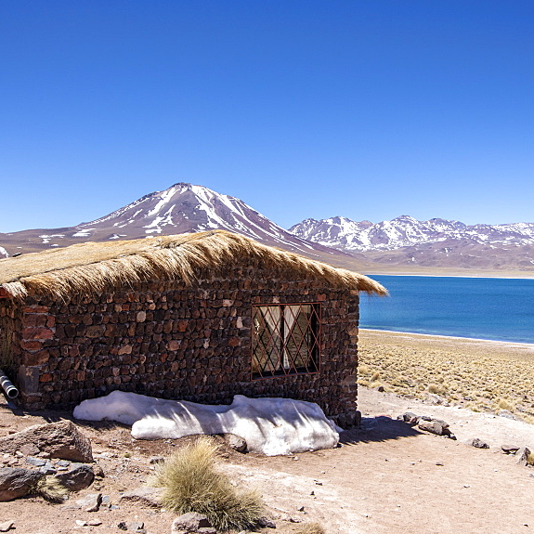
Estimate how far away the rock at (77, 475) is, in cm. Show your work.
Opposite edges: (55, 476), (94, 476)
Actual size ≈ 38.7 cm
Apparent size = 94 − 55 = 39 px
Focal length ≈ 560 px
Distance from the camera = focal length × actual size / apparent size = 560 × 38.7 / 39 = 555.7 cm
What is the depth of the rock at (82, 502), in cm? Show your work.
Opposite edges: (61, 505), (100, 505)
Actual size ≈ 35.4 cm
Apparent size = 100 − 61 = 39 px
Distance from the camera = focal length × actual size / apparent size = 560 × 35.4 / 39 = 508.3 cm
